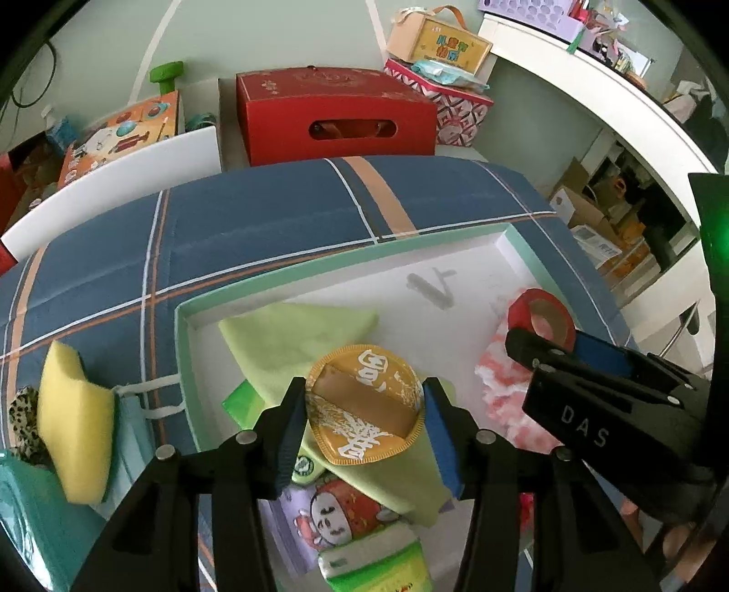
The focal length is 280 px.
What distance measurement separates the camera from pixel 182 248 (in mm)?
198

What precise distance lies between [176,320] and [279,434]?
107 millimetres

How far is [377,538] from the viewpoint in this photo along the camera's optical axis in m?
0.101

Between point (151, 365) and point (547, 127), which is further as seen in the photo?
point (547, 127)

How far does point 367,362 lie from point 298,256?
0.131m

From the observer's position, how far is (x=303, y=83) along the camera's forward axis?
0.339 m

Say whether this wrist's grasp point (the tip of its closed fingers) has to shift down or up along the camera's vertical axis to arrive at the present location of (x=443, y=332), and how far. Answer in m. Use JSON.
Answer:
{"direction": "up", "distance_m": 0.021}

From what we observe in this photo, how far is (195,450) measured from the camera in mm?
133

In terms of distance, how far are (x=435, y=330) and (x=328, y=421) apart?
4.73 inches

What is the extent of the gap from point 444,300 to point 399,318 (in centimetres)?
4.3

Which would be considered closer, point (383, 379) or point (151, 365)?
point (383, 379)

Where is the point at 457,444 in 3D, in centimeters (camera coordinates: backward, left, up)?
(-7.3, -2.8, -3.8)

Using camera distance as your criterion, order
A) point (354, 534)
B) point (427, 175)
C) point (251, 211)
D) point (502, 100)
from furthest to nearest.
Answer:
1. point (502, 100)
2. point (427, 175)
3. point (251, 211)
4. point (354, 534)

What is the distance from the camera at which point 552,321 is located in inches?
6.20

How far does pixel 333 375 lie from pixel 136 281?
19.4 centimetres

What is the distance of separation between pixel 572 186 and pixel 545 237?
134.2cm

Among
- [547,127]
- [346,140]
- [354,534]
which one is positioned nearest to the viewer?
[354,534]

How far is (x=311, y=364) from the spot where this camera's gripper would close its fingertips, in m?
0.028

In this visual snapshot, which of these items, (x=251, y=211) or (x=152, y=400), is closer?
(x=152, y=400)

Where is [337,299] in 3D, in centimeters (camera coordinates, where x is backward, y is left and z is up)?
(-19.6, 1.8, 1.0)

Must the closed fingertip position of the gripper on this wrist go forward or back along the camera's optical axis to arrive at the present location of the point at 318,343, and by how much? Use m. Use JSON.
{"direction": "forward", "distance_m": 0.021}

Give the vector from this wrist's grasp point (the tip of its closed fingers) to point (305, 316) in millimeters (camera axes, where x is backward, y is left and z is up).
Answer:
(-38, 35, 33)

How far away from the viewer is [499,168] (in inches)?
14.68

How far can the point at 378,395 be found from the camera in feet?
0.356

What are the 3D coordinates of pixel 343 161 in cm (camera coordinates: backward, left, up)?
(-29.8, 2.2, 18.1)

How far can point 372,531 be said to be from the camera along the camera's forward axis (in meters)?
0.111

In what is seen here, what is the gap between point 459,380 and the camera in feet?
0.604
